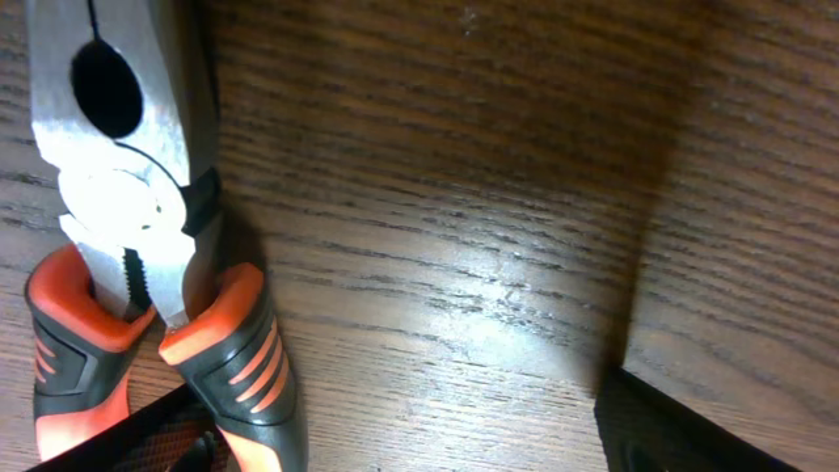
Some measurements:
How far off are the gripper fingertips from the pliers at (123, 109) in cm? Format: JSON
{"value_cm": 7.5}
